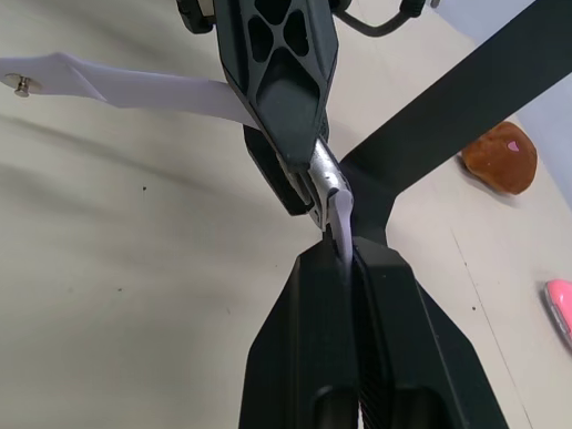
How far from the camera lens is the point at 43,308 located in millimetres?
143

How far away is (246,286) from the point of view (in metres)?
0.197

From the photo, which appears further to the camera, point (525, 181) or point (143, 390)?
point (525, 181)

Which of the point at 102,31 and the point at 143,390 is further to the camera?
the point at 102,31

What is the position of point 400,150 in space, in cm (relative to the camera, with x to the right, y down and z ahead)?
(6.7, -3.8, 25.3)

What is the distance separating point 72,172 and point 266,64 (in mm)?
114

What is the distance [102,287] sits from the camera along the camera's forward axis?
15.8 cm

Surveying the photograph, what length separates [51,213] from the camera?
0.526 ft

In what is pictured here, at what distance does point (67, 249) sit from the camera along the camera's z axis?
15.7cm

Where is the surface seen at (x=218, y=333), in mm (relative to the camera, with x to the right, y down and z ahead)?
(-27, 47, 176)

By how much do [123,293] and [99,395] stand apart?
0.117 feet

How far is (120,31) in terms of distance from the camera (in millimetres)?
235

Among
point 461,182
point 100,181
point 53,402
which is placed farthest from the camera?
point 461,182

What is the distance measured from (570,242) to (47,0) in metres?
0.612

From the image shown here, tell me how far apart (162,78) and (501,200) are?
456mm

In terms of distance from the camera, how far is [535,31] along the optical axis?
188 millimetres

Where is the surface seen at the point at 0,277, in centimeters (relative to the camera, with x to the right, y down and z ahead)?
(-9.1, 2.0, 14.0)

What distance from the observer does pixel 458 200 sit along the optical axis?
0.399 meters

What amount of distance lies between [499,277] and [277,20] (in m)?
0.340

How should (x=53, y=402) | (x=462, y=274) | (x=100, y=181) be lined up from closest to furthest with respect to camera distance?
(x=53, y=402) → (x=100, y=181) → (x=462, y=274)

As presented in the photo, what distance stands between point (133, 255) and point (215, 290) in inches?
1.45

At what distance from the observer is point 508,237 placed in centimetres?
42.7
